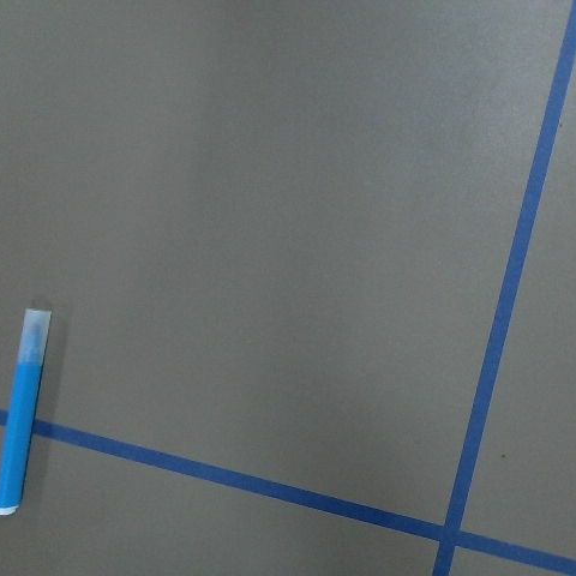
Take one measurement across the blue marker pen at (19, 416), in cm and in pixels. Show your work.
Physical size ≈ 13.1 cm
Endpoints: (4, 514), (37, 310)
Size in the image = √((37 − 4)² + (514 − 310)²) = 207 px
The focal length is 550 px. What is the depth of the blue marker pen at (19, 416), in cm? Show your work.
Distance from the camera = focal length × physical size / size in the image = 550 × 13.1 / 207 = 34.8 cm
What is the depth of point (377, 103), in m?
0.366
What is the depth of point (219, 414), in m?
0.360
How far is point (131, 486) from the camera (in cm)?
36.0
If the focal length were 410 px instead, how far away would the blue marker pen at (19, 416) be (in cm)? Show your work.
Distance from the camera = focal length × physical size / size in the image = 410 × 13.1 / 207 = 25.9 cm
